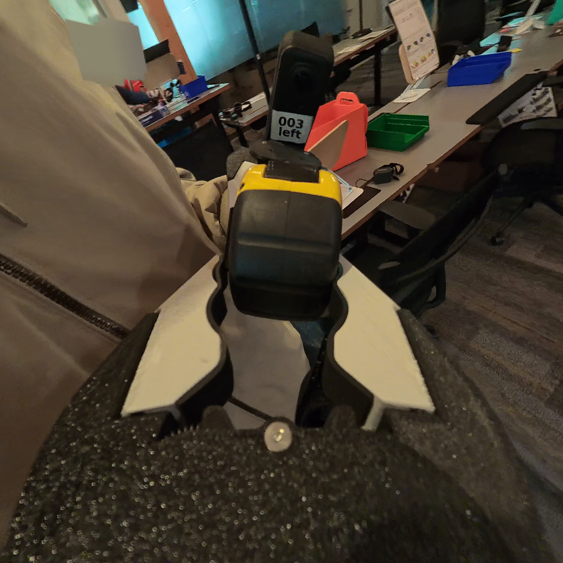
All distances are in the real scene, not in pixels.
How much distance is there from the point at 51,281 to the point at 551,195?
232.7cm

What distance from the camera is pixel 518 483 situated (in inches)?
1.92

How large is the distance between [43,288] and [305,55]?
0.25 metres

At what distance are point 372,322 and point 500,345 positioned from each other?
5.342ft

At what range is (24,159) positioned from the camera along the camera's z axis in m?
0.16

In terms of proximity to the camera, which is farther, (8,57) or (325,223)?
(8,57)

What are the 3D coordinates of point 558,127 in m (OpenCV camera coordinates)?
(1.251, -0.694, 1.107)

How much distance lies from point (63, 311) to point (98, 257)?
46 millimetres

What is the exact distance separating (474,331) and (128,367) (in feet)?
5.53

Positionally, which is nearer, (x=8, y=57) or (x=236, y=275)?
(x=236, y=275)

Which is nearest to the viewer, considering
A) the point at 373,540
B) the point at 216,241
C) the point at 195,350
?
the point at 373,540

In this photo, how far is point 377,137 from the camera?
1427 millimetres

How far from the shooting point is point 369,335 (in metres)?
0.08

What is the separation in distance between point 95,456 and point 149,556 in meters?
0.02

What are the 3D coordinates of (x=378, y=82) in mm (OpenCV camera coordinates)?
(1360, -2793, 3436)

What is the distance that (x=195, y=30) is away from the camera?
141.49 inches

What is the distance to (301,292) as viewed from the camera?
0.11 metres

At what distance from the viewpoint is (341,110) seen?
1393mm

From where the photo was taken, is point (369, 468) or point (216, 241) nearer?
point (369, 468)

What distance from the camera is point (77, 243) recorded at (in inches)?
7.15

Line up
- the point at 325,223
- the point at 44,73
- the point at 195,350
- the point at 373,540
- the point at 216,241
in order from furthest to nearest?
the point at 216,241 > the point at 44,73 > the point at 325,223 > the point at 195,350 > the point at 373,540

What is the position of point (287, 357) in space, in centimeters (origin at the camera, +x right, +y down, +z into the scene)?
(0.9, 10.3, 34.0)

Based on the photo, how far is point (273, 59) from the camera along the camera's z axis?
4279 millimetres
